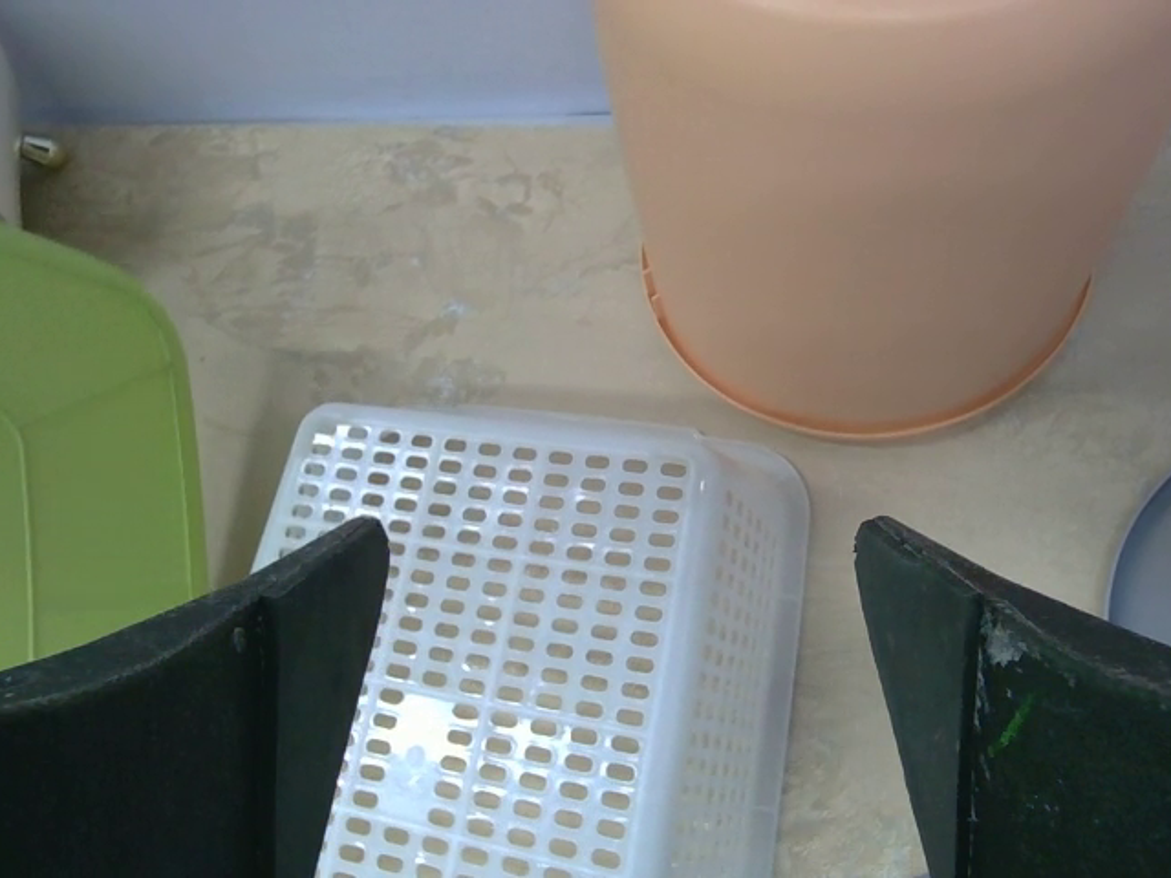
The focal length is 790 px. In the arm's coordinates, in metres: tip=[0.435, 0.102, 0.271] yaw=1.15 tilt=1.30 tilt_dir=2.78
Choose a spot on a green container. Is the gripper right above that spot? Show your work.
Green container: at (17, 443)
Spot straight below the gripper: (732, 686)
Gap right in the image ~ -0.266 m
Gap up in the image ~ 0.081 m
Image right, in the arm's axes = (cos(yaw), sin(yaw)) = (cos(1.15), sin(1.15)) = (0.408, 0.913)
Image up, in the arm's axes = (-sin(yaw), cos(yaw)) = (-0.913, 0.408)
Move = gap right * image right + gap up * image up = -0.266 * (0.408, 0.913) + 0.081 * (-0.913, 0.408) = (-0.182, -0.210) m
Goal = tip + move = (0.435, 0.102) + (-0.182, -0.210) = (0.253, -0.108) m
Length of the move = sqrt((-0.182)**2 + (-0.210)**2) = 0.278 m
Lined up (within 0.02 m)? 0.278 >= 0.02, so no
